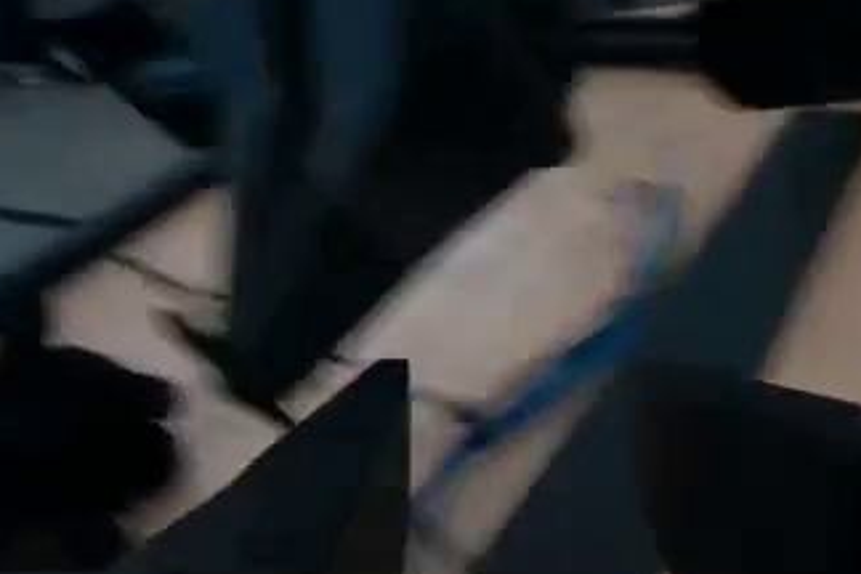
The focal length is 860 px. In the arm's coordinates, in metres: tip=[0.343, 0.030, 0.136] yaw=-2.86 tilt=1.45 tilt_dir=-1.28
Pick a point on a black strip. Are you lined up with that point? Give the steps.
Black strip: pixel (570, 564)
Spot straight below the gripper: below the picture
Gap right in the picture ≈ 0.016 m
Gap up in the picture ≈ 0.093 m
Picture right, in the arm's axes = (cos(yaw), sin(yaw)) = (cos(-2.86), sin(-2.86)) = (-0.961, -0.278)
Picture up, in the arm's axes = (-sin(yaw), cos(yaw)) = (0.278, -0.961)
Move = gap right × picture right + gap up × picture up = 0.016 × (-0.961, -0.278) + 0.093 × (0.278, -0.961) = (0.010, -0.094) m
Target = tip + move = (0.343, 0.030) + (0.010, -0.094) = (0.353, -0.064) m
Length of the move = √(0.010² + (-0.094)²) = 0.095 m
Lined up (within 0.02 m)? 0.095 ≥ 0.02, so no
